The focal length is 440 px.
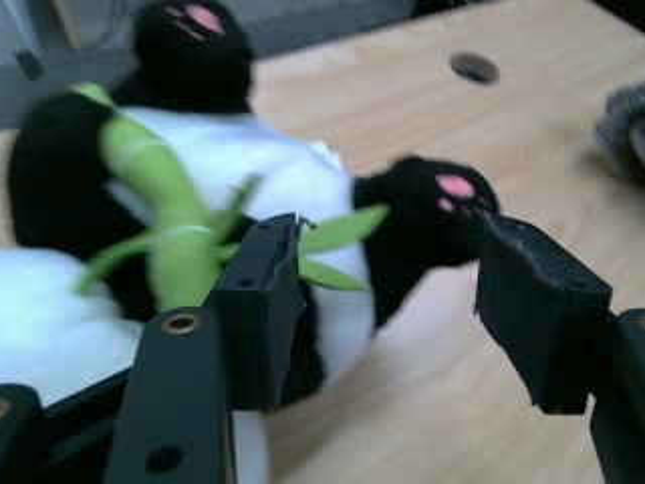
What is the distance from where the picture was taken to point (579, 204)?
1.019ft

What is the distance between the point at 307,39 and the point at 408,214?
1.711 meters

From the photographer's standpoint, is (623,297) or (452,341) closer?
(452,341)

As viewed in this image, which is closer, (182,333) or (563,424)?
(182,333)

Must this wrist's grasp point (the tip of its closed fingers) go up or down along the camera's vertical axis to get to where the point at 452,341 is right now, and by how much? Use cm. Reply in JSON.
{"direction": "down", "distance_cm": 4.8}

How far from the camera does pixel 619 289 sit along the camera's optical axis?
27.1 cm

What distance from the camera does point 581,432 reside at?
0.710ft

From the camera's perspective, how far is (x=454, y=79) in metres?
0.384

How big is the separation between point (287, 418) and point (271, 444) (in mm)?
13

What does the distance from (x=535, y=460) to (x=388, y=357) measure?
0.282 feet

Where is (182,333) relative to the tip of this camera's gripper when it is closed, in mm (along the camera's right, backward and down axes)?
(-38, 44, 7)

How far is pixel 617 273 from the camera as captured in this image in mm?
278

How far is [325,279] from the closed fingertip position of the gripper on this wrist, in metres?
0.035

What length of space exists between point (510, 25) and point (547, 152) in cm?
19.7

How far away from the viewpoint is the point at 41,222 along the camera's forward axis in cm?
16.2

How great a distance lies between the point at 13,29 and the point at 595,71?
1.617m

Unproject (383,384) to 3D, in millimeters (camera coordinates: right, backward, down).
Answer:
(32, -222, 73)

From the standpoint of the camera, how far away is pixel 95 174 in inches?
6.15

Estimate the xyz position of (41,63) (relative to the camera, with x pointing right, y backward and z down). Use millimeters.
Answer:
(-814, -1309, -518)

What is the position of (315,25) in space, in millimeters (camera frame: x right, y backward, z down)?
(-26, -1757, -871)

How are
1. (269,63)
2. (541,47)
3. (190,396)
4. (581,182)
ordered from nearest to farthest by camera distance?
(190,396)
(581,182)
(269,63)
(541,47)

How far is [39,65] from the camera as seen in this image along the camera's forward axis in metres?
1.303

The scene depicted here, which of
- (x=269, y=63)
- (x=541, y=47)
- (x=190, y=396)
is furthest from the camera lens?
(x=541, y=47)

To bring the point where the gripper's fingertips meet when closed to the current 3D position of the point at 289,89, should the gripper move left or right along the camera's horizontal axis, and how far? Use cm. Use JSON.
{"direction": "left", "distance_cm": 4.2}

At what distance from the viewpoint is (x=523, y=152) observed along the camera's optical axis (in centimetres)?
33.7

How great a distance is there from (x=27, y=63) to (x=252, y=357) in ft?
5.173

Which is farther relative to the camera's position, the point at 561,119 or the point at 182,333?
the point at 561,119
